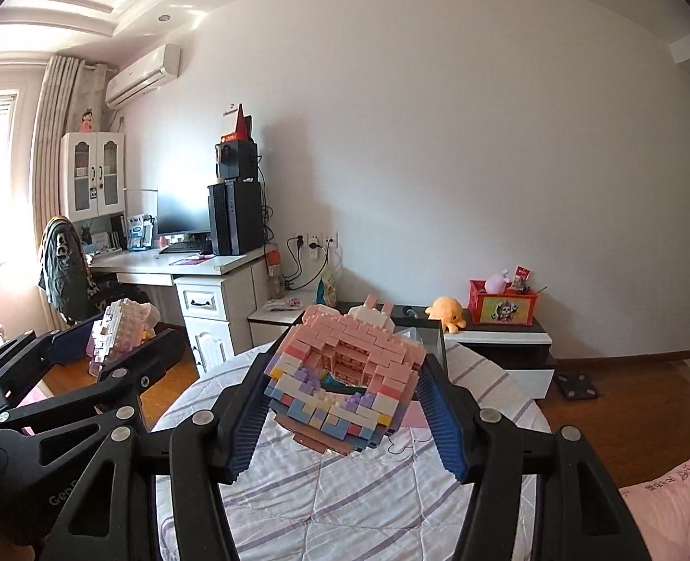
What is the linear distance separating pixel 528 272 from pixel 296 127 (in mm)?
1489

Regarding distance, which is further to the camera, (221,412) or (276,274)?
(276,274)

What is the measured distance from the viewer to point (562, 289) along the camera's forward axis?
136.6cm

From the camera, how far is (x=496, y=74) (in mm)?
1162

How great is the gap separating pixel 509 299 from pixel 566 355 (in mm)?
746

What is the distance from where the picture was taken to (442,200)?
4.662ft

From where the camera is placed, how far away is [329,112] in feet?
4.677

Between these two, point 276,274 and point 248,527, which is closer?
point 248,527

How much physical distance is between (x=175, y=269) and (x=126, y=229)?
49.78 inches

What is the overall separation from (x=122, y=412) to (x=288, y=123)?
5.618 feet

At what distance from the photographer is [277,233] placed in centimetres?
166.1

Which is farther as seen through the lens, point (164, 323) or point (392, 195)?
point (164, 323)

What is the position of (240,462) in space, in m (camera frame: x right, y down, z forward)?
(-0.028, 0.049, 0.066)

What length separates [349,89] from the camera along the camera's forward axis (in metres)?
1.369

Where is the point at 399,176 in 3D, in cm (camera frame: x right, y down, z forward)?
(27.7, -53.2, 144.1)

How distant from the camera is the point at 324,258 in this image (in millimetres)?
1617

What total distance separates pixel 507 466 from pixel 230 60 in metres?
2.184

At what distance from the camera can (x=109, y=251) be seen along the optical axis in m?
1.790

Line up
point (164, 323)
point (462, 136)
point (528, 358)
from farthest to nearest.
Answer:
point (164, 323) → point (462, 136) → point (528, 358)

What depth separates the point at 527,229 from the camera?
1.346 meters

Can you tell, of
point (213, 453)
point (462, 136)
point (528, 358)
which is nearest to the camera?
point (213, 453)

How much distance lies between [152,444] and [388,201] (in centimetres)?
152.2

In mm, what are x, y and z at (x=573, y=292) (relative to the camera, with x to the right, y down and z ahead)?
(1334, 63, 1350)
